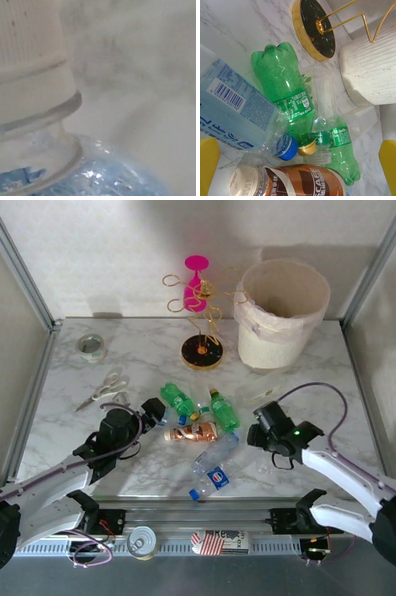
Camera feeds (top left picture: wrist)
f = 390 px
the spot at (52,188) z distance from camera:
2.7 inches
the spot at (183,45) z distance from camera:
6.3 inches
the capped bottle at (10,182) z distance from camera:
2.7 inches
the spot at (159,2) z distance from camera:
6.3 inches
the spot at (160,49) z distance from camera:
6.3 inches
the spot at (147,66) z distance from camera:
6.3 inches
